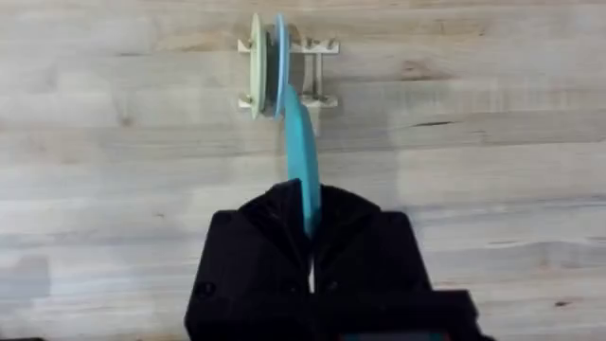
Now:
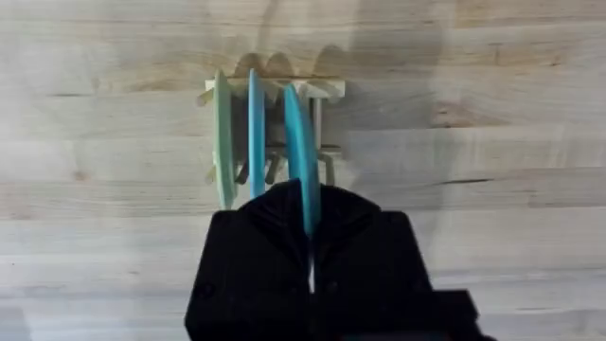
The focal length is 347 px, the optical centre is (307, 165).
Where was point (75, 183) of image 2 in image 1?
[121, 128]
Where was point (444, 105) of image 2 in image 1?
[410, 63]
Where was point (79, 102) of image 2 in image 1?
[137, 60]
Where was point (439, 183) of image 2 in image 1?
[413, 125]
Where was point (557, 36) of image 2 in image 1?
[480, 15]
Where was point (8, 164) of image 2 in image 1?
[69, 112]
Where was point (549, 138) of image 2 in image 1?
[488, 89]
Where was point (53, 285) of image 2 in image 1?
[83, 230]
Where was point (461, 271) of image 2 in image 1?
[438, 205]
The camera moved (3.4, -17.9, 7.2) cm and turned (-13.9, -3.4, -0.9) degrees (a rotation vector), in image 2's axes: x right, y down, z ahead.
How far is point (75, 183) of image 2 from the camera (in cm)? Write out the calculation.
Same point in image 1: (121, 128)
Lens distortion: small
With the camera's turn undone = (121, 128) rotated by (13.9, 3.4, 0.9) degrees = (138, 38)
Shift in y = 38 - 183 = -145 px
Pixels from centre = 38 - 165 = -127 px
Depth = (focal length * move down - pixels from centre * move ahead) / shift = (347 * (-17.9) - (-127) * 7.2) / (-145) = (-6211.3 - (-914.4)) / (-145) = -5296.9 / (-145) = 36.5 cm
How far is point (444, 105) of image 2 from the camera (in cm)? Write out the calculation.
Same point in image 1: (410, 63)
Lens distortion: small
With the camera's turn undone = (410, 63) rotated by (13.9, 3.4, 0.9) degrees = (448, -39)
Shift in y = -39 - 105 = -144 px
Pixels from centre = -39 - 165 = -204 px
Depth = (focal length * move down - pixels from centre * move ahead) / shift = (347 * (-17.9) - (-204) * 7.2) / (-144) = (-6211.3 - (-1468.8)) / (-144) = -4742.5 / (-144) = 32.9 cm
